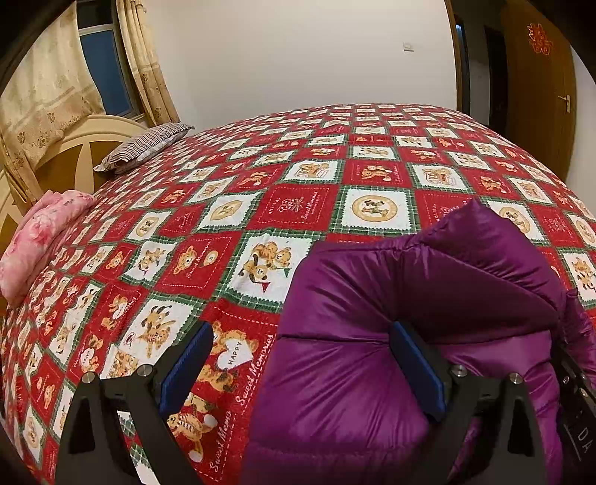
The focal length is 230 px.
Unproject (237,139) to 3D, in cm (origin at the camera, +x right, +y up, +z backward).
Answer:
(-20.2, 37.4, -64.7)

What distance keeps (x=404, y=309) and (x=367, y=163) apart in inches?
11.60

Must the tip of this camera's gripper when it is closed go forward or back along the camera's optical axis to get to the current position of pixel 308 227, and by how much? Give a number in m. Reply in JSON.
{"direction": "forward", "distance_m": 0.110}

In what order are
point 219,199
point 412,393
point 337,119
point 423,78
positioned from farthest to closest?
1. point 423,78
2. point 337,119
3. point 219,199
4. point 412,393

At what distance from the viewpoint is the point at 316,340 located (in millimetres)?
106

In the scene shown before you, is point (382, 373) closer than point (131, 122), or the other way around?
point (382, 373)

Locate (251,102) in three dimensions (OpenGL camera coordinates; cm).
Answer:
(-43.5, 137.7, -168.6)

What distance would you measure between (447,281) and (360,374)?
0.192ft

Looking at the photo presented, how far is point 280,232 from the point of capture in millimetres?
242

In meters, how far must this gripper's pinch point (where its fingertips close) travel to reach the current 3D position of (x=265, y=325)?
0.051

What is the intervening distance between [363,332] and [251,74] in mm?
2172

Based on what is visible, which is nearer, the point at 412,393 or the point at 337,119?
the point at 412,393

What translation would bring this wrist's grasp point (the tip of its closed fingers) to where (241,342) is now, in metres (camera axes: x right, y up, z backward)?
(-0.044, -0.030, -0.031)

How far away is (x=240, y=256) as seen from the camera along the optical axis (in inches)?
9.08

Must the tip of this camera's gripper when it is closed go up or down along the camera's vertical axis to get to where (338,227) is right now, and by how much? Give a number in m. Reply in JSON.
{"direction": "up", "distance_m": 0.065}

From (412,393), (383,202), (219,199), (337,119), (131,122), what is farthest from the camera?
(131,122)

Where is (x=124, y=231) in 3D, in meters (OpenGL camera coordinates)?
(-0.348, 0.050, -0.356)

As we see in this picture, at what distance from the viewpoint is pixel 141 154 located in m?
0.911

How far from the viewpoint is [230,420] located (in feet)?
0.383

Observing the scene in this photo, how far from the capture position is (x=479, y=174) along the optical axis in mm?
276

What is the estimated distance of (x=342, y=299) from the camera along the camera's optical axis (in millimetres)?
114

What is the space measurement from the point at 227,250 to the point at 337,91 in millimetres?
1928

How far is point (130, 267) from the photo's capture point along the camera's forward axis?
0.271 m

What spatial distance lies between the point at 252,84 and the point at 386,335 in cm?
216.6

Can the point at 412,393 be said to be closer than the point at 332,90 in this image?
Yes

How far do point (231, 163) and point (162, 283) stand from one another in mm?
346

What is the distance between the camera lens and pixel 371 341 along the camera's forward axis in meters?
0.105
